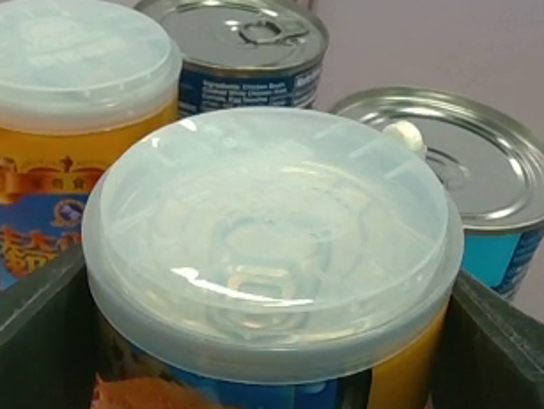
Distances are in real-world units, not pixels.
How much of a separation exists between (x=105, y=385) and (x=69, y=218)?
0.259ft

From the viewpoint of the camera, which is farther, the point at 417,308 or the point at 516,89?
the point at 516,89

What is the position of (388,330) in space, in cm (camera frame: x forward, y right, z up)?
(10.3, 1.7, -1.8)

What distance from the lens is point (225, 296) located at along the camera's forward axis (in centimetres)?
10.1

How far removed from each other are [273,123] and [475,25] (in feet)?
2.073

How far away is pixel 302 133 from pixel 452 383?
2.10 inches

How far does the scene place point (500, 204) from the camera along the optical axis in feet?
0.719

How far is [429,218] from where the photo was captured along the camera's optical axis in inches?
4.65

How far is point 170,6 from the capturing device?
1.000 ft

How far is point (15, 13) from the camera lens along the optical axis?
204 millimetres

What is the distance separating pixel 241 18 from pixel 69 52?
0.423 ft

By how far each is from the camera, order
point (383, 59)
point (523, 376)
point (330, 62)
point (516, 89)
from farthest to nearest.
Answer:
point (330, 62), point (383, 59), point (516, 89), point (523, 376)

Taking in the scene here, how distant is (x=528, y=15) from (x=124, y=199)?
64.2 cm

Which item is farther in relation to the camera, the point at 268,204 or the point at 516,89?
the point at 516,89

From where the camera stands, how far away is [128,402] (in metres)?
0.121

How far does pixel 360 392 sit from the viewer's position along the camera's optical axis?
0.107 m

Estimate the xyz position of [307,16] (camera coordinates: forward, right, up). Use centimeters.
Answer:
(31.9, 1.6, 8.7)

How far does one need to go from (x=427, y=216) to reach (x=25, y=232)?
128 mm

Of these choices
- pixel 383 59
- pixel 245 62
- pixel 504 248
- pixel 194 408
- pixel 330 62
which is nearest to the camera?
pixel 194 408

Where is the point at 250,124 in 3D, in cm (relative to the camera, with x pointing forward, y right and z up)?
(13.6, -0.4, 1.6)

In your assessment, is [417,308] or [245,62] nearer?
[417,308]

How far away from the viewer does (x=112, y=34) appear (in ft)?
0.666

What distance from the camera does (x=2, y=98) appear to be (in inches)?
6.93
